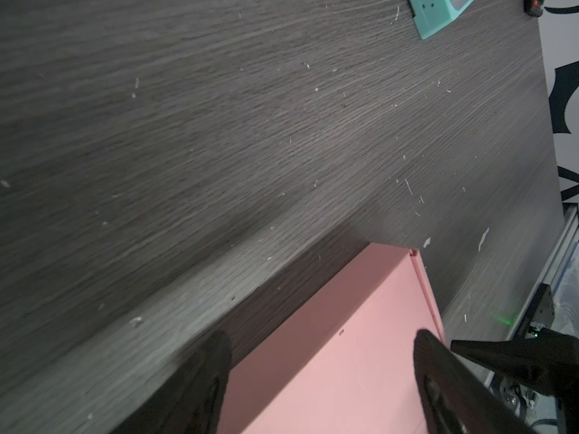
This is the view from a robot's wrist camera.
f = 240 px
1. Report the depth value at the pink box at [358, 338].
The depth of the pink box at [358, 338] is 13.1 centimeters.
2. Relative to the spot at [139, 230], how far back does the spot at [252, 196] sit?
Subtracting the depth of the spot at [139, 230] from that of the spot at [252, 196] gives 2.1 centimeters.
3. what's the gap in depth from the spot at [330, 256] to the spot at [466, 205]
From the viewpoint, the spot at [466, 205] is farther than the spot at [330, 256] by approximately 7.4 centimeters.
4. Compare the spot at [454, 190] with the spot at [202, 146]: which one is closer to the camera?
When the spot at [454, 190] and the spot at [202, 146] are compared by distance to the camera, the closer is the spot at [202, 146].
